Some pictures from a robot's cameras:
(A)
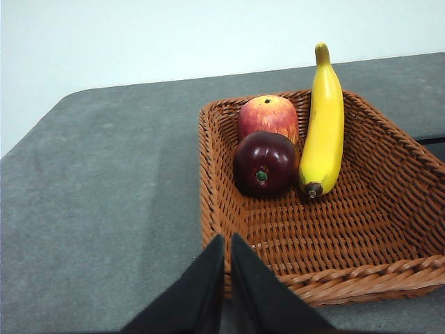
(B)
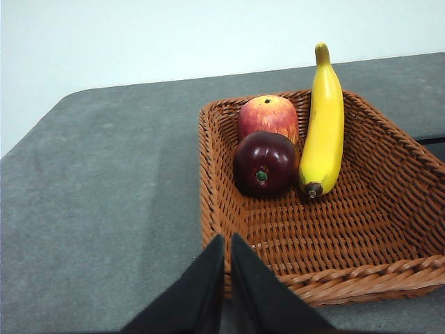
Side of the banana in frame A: right.
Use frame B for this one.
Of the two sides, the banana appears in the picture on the right.
